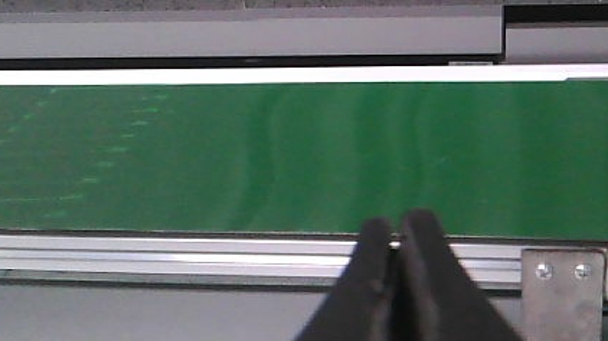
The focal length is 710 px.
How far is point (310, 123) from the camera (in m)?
0.402
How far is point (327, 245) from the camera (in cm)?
31.1
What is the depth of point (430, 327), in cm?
8.0
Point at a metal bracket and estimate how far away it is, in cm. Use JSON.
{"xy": [561, 279], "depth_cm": 29.9}
